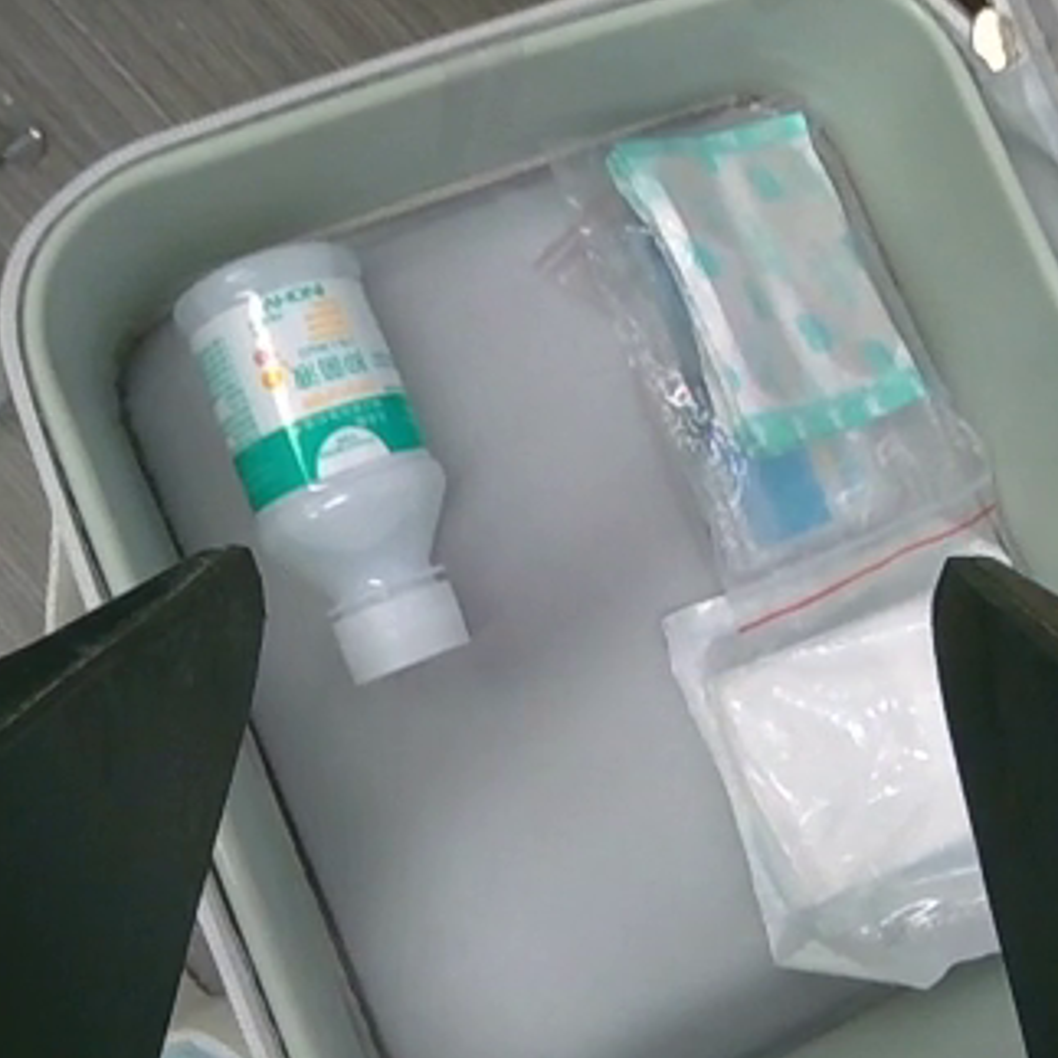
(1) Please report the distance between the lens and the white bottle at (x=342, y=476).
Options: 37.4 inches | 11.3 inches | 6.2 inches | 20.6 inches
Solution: 11.3 inches
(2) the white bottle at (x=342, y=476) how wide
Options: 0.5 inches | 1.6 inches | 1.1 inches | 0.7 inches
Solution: 1.6 inches
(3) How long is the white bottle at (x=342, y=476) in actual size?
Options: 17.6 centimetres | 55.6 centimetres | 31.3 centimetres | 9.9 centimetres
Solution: 9.9 centimetres
